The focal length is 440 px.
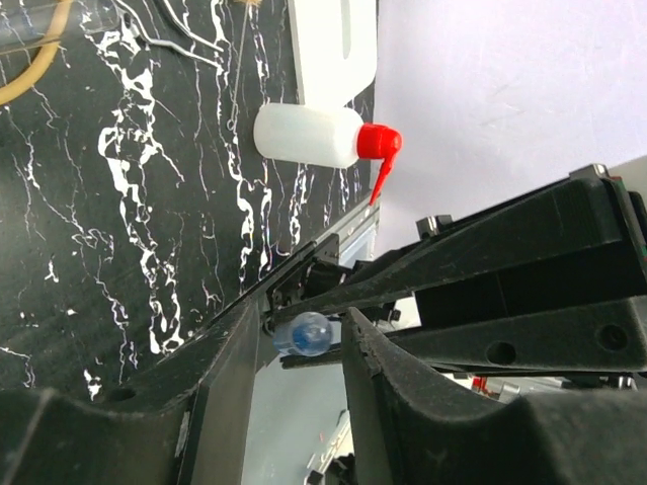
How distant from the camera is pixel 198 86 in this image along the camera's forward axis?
371 millimetres

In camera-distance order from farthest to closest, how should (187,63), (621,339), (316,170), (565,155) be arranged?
1. (565,155)
2. (316,170)
3. (187,63)
4. (621,339)

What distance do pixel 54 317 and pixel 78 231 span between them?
0.062 m

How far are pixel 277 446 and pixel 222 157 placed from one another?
15.51 inches

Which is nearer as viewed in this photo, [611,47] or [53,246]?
[53,246]

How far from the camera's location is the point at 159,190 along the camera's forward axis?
1.163ft

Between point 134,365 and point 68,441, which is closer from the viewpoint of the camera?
point 68,441

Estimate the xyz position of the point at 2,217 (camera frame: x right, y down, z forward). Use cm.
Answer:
(-19.0, -1.5, 24.7)

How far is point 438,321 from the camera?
6.83 inches

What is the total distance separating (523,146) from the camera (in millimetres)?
703

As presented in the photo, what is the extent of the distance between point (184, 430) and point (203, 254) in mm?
378

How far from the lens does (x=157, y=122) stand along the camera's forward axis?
339mm

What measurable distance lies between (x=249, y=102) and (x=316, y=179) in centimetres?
19.2

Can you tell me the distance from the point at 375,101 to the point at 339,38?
22.4cm

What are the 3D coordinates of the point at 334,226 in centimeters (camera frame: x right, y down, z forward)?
(1.7, -2.6, 70.5)

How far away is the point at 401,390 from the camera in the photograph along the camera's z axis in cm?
6.7

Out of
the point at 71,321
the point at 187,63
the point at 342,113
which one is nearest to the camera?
the point at 71,321

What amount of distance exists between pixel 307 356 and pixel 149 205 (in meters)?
0.236

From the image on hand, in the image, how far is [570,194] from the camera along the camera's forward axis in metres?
0.142

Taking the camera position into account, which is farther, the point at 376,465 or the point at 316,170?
the point at 316,170

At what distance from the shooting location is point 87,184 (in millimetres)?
294

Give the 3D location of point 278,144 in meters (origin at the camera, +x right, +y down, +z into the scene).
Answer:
(-0.046, -0.101, 0.452)

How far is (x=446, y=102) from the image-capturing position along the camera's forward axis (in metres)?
0.726
